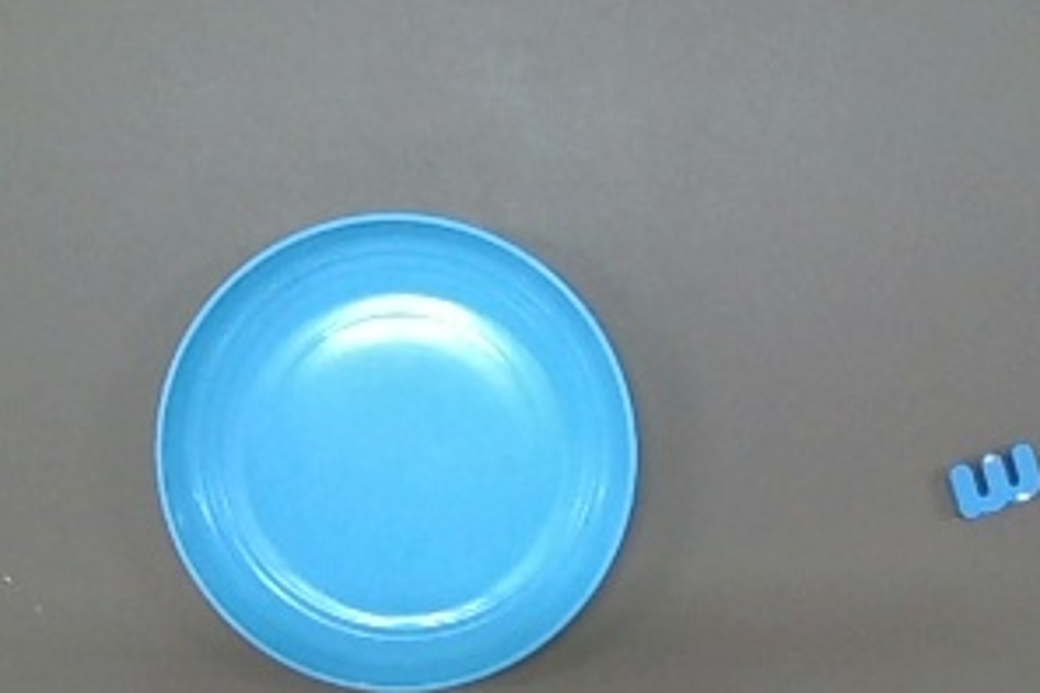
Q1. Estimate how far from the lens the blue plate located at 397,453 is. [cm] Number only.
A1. 57.2

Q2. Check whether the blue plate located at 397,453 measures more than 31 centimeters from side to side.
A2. No.

